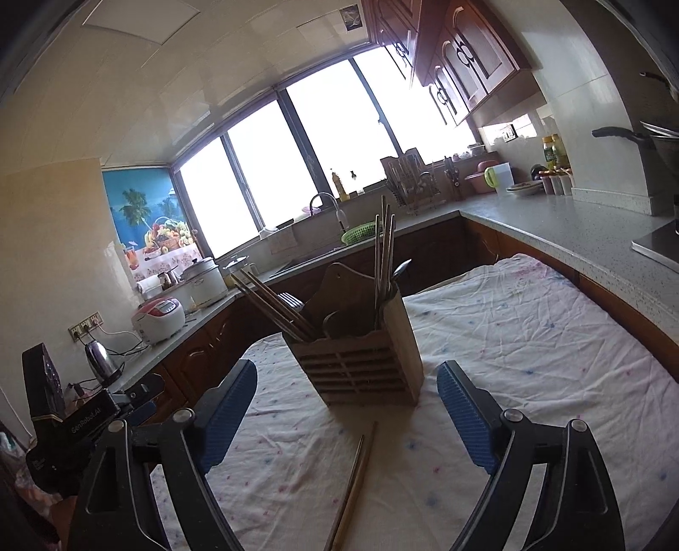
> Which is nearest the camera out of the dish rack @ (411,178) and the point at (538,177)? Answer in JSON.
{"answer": "point at (538,177)"}
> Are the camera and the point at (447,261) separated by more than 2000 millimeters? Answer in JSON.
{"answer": false}
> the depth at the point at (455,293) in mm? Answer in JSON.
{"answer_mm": 485}
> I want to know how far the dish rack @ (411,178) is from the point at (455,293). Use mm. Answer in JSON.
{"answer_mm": 1171}
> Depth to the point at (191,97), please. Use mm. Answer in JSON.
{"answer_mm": 1265}
